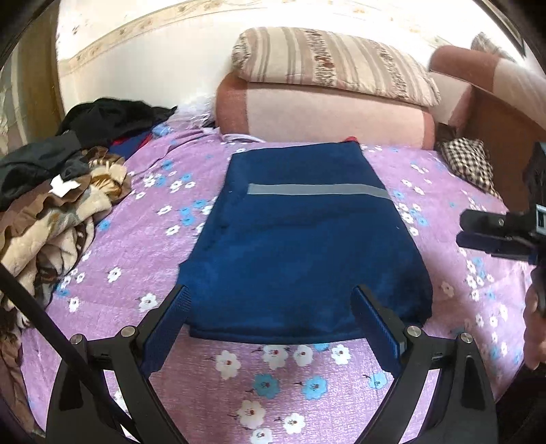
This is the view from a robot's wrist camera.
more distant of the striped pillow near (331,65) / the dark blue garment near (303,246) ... striped pillow
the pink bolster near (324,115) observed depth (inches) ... 20.9
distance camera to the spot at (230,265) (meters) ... 0.200
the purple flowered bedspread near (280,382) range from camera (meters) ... 0.141
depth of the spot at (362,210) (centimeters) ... 24.7
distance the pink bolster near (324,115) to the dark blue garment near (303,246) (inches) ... 19.1
